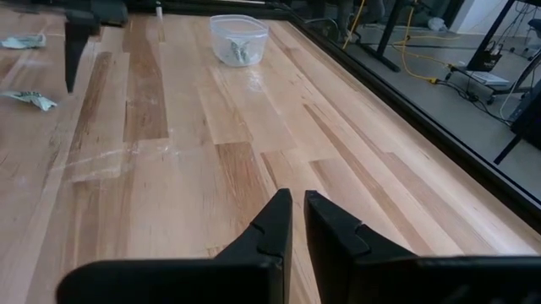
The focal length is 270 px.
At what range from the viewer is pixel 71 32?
274mm

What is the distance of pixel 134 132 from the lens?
289 mm

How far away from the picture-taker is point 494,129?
2.231 m

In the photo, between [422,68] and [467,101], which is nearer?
[467,101]

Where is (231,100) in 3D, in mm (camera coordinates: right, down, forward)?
(-59, -72, 368)

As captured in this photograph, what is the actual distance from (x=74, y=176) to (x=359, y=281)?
260 millimetres

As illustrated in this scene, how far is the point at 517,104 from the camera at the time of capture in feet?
8.434

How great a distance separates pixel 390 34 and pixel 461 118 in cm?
129.0

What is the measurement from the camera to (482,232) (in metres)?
0.253

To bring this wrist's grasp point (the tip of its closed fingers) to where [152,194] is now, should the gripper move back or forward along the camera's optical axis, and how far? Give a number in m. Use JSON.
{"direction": "forward", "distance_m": 0.123}

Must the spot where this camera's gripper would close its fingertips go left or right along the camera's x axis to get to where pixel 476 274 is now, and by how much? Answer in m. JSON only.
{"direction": "right", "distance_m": 0.016}

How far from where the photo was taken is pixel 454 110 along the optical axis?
2395 mm

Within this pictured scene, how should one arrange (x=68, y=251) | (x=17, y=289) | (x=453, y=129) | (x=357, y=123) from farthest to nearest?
(x=453, y=129) → (x=357, y=123) → (x=68, y=251) → (x=17, y=289)

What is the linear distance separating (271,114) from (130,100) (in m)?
0.175

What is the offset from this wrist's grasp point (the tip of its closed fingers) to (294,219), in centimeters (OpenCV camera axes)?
(0.6, 3.8, 12.6)

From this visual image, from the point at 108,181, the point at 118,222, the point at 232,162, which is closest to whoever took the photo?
the point at 118,222

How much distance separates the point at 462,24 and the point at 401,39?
1158 millimetres

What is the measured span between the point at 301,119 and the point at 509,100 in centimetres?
322.2

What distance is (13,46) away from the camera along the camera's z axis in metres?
0.386

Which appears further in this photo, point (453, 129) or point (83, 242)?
point (453, 129)

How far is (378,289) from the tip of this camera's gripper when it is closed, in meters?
0.062

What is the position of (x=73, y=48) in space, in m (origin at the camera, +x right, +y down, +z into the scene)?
(-0.210, -0.109, 0.281)

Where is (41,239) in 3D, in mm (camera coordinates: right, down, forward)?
(-162, 60, 188)

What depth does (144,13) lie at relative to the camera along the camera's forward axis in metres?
0.593

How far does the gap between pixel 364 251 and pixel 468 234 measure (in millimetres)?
251

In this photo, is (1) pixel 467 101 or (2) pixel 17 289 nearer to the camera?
(2) pixel 17 289

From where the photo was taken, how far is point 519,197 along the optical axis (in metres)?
0.276
